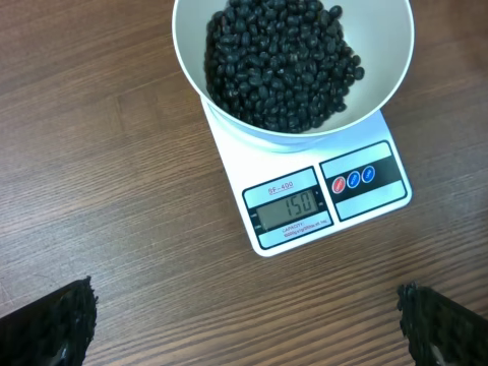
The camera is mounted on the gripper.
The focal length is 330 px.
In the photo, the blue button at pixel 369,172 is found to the right of the gripper.
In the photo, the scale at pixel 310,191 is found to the right of the gripper.
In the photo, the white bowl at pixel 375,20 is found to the right of the gripper.
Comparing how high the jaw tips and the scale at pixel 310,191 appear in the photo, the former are lower.
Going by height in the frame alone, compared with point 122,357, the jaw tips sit higher.
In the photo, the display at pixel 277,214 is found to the right of the gripper.
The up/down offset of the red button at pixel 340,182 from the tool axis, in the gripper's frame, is 0.056 m down.
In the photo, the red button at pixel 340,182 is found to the right of the gripper.
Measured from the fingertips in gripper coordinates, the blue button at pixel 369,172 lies 0.102 m to the right, 0.048 m down and 0.199 m forward.
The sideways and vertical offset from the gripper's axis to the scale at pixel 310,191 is 0.048 m to the right and 0.062 m down.
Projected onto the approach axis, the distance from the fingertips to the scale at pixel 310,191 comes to 0.188 m.
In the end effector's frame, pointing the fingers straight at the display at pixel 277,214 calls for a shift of 0.019 m to the right and 0.078 m down.
